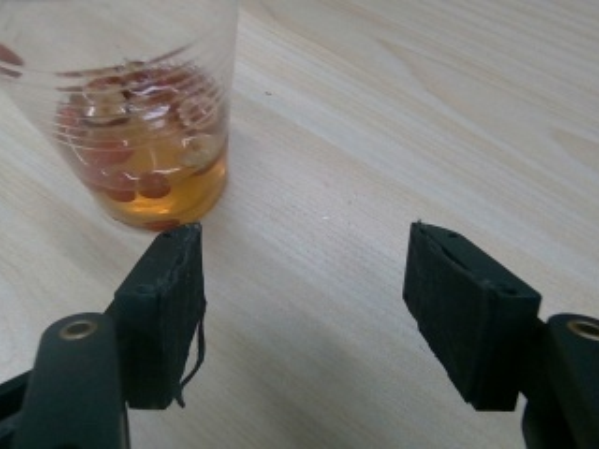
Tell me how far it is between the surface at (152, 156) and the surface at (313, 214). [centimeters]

6.3 centimeters

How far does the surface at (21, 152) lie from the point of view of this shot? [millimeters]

148 millimeters

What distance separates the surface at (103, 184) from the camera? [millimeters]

115 millimeters

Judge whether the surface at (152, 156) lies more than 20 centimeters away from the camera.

no

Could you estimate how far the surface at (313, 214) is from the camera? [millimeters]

151 millimeters

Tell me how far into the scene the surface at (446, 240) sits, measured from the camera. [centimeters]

9.0 centimeters

